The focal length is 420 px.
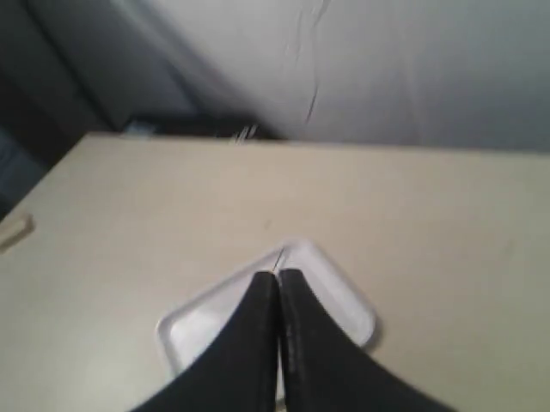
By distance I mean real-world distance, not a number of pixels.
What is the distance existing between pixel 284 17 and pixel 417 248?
460 millimetres

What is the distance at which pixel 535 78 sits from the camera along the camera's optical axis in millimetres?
642

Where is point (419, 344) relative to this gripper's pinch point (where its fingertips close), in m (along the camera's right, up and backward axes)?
(0.165, -0.145, -0.367)

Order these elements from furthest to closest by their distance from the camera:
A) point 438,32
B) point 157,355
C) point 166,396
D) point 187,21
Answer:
point 187,21 → point 438,32 → point 157,355 → point 166,396

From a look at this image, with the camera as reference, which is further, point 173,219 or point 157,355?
point 173,219

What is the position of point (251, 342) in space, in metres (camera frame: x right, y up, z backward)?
(-0.004, -0.029, -0.080)

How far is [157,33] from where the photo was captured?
3.108ft

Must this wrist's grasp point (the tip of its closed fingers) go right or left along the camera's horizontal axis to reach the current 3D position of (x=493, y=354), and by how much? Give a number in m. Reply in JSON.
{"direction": "right", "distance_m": 0.233}

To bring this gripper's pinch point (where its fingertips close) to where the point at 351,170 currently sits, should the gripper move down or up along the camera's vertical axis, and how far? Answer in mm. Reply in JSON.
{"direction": "up", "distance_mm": 65}

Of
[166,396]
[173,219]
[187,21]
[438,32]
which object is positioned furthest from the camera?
[187,21]

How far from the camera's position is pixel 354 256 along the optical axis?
59.8 centimetres

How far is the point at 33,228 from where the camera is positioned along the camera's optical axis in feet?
2.867

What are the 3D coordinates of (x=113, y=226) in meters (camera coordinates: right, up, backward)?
(-0.303, -0.071, -0.802)

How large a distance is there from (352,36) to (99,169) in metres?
0.616

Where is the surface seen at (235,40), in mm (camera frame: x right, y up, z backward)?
(-76, 297, -852)

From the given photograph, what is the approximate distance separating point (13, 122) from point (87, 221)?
0.733 metres

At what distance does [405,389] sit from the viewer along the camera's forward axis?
0.063m

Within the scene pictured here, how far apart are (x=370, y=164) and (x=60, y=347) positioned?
1.848ft

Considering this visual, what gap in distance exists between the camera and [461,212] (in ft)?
1.960

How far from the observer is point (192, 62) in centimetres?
97.1

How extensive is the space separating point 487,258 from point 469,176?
149mm

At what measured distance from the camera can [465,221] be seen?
1.916 feet

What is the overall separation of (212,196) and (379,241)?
1.049ft

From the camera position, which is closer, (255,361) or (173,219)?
(255,361)

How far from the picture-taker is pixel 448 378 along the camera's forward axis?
1.489ft

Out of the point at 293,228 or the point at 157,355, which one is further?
the point at 293,228

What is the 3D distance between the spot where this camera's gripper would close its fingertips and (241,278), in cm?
51.4
